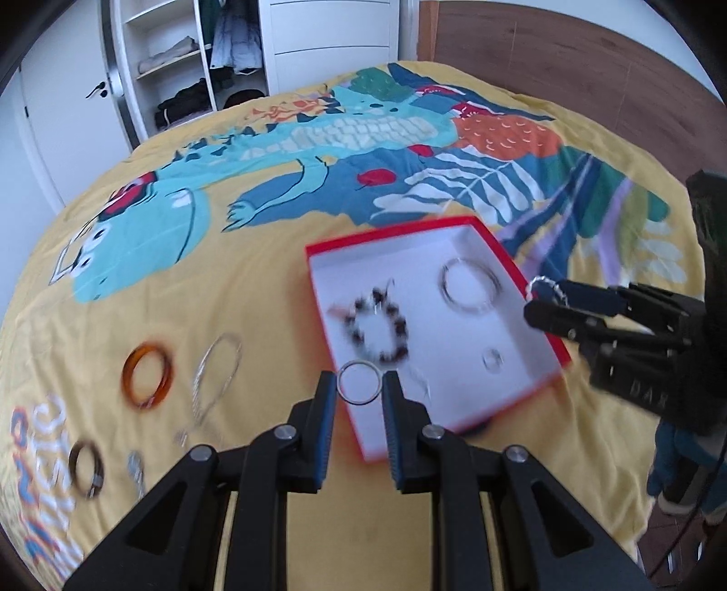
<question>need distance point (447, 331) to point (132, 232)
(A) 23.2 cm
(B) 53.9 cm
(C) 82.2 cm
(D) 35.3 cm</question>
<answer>B</answer>
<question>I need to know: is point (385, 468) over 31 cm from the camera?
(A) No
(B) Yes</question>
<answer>A</answer>
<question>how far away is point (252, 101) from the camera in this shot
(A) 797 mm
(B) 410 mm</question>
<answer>A</answer>
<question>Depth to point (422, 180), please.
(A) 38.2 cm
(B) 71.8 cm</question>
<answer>A</answer>
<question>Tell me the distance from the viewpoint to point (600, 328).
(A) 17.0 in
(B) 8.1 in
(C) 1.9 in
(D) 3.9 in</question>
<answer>D</answer>
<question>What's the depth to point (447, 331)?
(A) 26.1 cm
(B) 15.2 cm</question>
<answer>A</answer>
